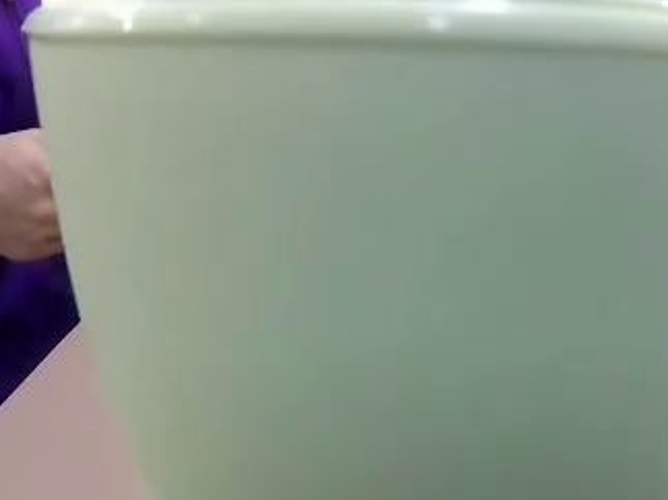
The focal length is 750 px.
[request] Along the viewing direction, how far away is the point at column 25, row 98?
[reply] 56.5 cm
[request] Could you work out the distance between the point at column 402, row 494 and the point at column 25, row 98?
[reply] 58.1 cm
[request] What distance separates the point at column 98, row 393 from the camera?
[reply] 32.1 cm
[request] Which one's further back, the point at column 44, row 236 or the point at column 588, row 265?
[reply] The point at column 44, row 236
[request] How far away does the point at column 402, row 494 sit from the point where this was shot?
[reply] 6.3 cm
